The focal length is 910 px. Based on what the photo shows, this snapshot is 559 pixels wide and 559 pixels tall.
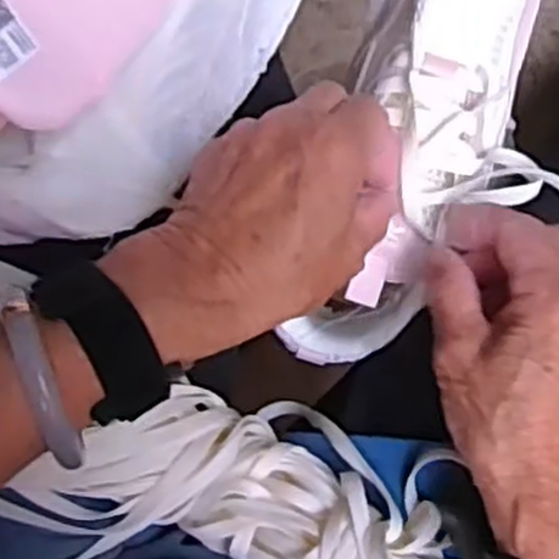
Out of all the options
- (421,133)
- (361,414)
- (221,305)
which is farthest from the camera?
(361,414)

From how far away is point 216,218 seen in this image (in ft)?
1.116

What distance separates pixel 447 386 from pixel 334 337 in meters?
0.117

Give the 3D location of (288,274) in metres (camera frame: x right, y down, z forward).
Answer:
(0.003, -0.002, 0.334)

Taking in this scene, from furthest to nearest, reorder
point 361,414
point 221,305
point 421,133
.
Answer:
point 361,414, point 421,133, point 221,305

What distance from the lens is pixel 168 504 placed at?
1.356 ft

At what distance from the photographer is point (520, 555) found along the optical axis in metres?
0.323

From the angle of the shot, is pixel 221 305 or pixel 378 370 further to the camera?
pixel 378 370

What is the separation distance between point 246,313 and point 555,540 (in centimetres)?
14.1

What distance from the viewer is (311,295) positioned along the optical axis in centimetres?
34.2

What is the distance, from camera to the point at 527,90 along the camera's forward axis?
79.2 cm

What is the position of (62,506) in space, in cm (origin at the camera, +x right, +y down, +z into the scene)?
(-9.6, 10.1, 40.3)

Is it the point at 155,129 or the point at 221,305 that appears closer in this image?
the point at 221,305

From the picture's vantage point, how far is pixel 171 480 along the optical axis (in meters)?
0.411

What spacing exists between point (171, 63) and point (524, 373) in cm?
20.8

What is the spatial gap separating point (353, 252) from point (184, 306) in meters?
0.077

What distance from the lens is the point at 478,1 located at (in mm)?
419

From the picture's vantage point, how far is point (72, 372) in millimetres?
301

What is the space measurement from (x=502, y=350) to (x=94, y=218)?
7.27 inches

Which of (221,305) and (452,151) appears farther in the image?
(452,151)

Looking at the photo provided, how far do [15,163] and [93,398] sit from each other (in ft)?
0.585

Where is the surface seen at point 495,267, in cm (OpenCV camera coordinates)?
(9.0, -0.5, 37.7)

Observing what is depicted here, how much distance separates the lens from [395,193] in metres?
0.408
